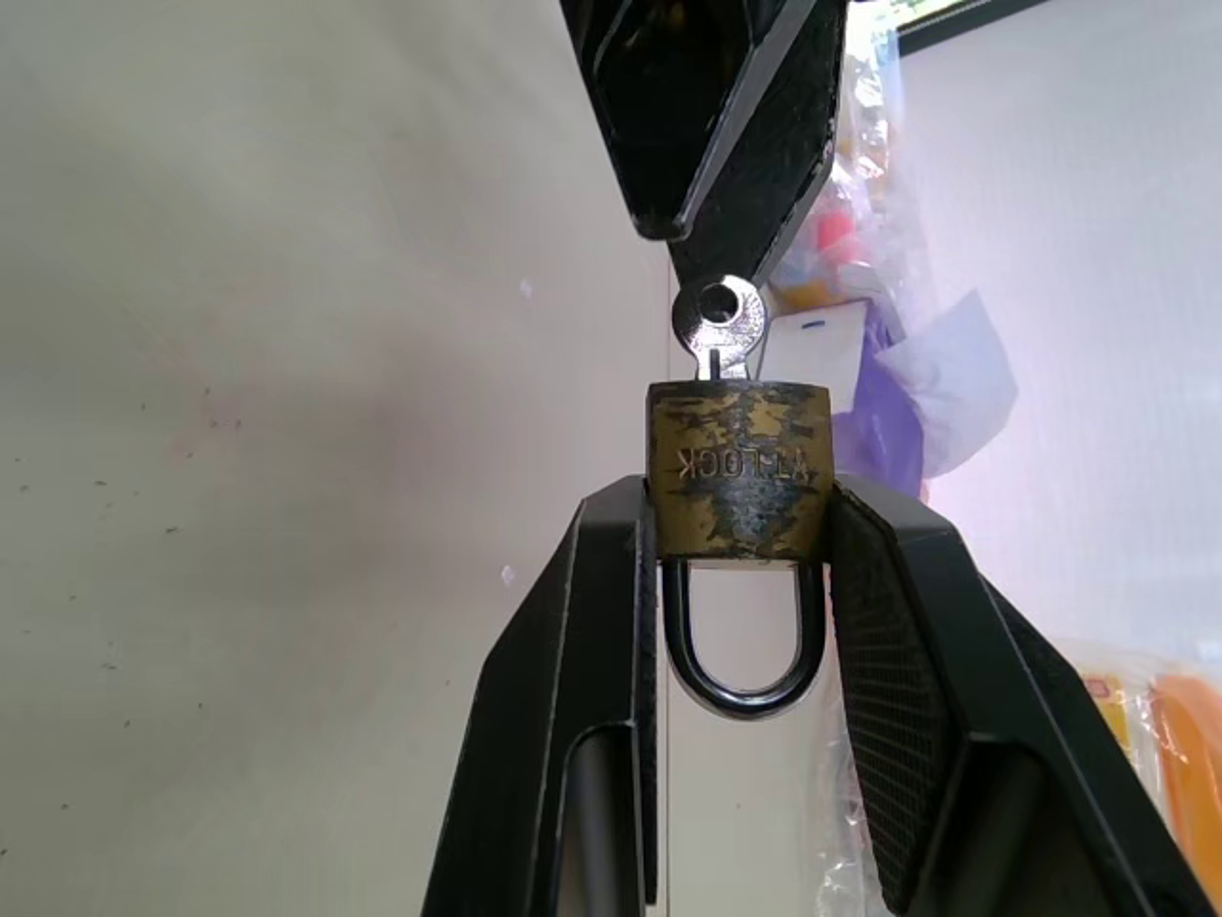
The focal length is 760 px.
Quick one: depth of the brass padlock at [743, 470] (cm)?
9.4

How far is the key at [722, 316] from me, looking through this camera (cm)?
10.6

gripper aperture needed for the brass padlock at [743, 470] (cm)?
2.3

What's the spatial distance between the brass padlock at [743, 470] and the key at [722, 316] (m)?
0.024

